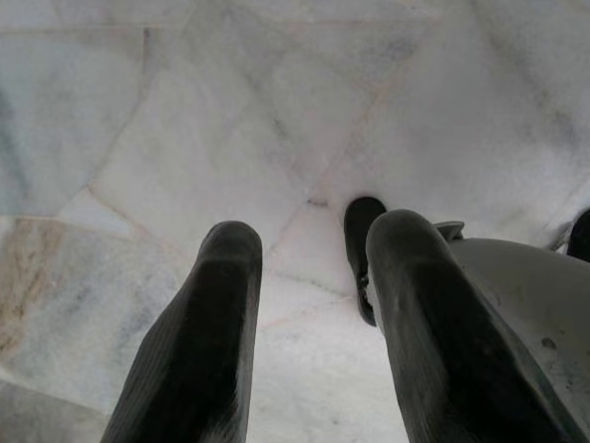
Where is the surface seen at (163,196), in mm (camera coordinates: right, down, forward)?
(-213, -41, 658)

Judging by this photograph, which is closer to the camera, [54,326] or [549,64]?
[549,64]

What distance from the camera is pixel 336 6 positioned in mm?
601

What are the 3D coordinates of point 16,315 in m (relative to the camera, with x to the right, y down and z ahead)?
(-0.498, 0.169, 0.716)

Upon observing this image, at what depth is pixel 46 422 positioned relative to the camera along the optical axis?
729mm

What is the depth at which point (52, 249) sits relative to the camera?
69.4cm

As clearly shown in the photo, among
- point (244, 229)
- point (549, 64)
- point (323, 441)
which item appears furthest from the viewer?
point (323, 441)

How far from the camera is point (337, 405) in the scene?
25.85 inches

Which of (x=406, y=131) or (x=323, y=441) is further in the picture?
(x=323, y=441)

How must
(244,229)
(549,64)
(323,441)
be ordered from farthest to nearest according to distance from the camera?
(323,441) → (549,64) → (244,229)

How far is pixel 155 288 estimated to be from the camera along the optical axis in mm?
675

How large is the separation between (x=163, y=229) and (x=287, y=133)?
0.256m

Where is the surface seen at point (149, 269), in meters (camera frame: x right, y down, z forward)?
(-0.242, 0.081, 0.673)

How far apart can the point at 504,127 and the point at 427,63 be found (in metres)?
0.147

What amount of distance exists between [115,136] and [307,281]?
39.4 cm

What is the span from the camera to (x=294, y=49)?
0.613 meters

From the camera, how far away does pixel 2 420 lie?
2.430ft

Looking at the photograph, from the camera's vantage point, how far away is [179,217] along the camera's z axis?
2.159 ft

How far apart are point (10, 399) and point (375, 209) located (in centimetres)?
73.9

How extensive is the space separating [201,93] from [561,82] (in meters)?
0.530

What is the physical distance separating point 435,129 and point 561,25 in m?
0.221

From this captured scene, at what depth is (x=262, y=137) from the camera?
630mm

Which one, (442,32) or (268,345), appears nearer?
(442,32)
